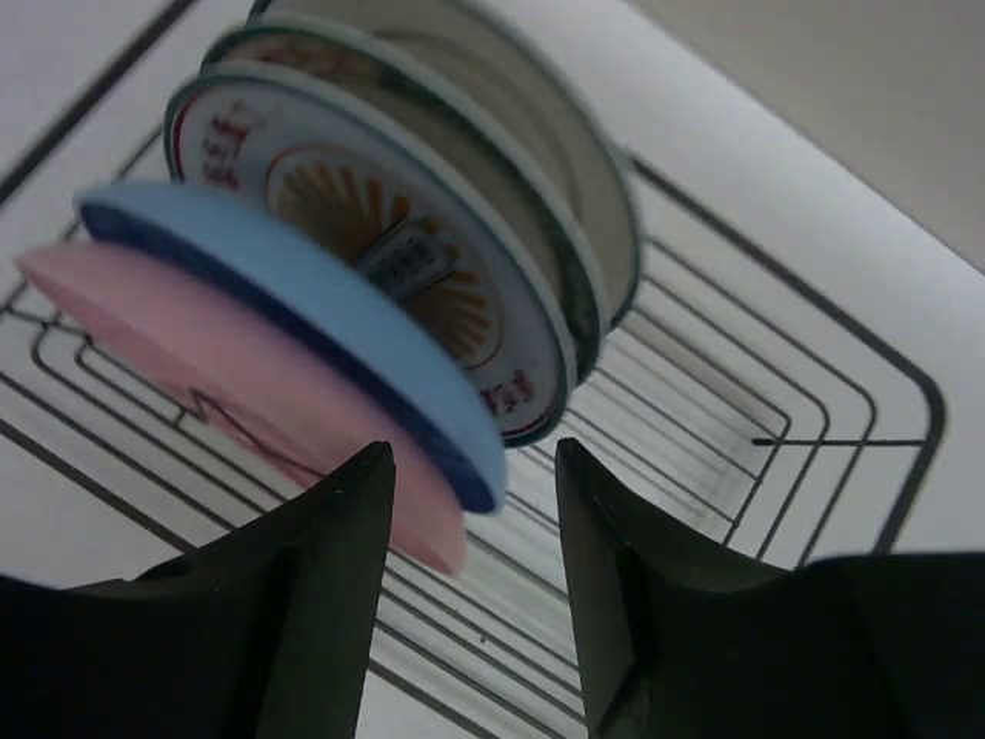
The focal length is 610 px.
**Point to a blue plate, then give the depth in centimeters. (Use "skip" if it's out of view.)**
<294, 300>, 15.9 cm

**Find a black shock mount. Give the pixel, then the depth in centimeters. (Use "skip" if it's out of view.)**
skip

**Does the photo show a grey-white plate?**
Yes

